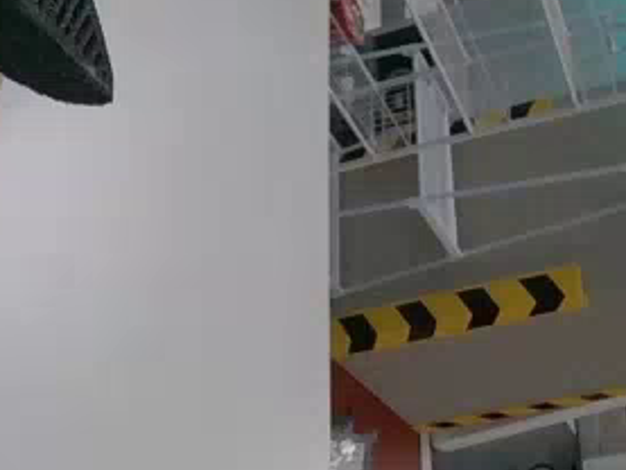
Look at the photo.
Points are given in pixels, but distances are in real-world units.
The spot at [82, 340] and the spot at [111, 190] are 96 mm apart.
A straight line from the spot at [98, 392] to the spot at [487, 111] would be 2475 mm long.
Comparing the spot at [98, 392] and the spot at [466, 321], the smaller distance from the camera belongs to the spot at [98, 392].
The depth of the spot at [82, 340] is 460 mm.
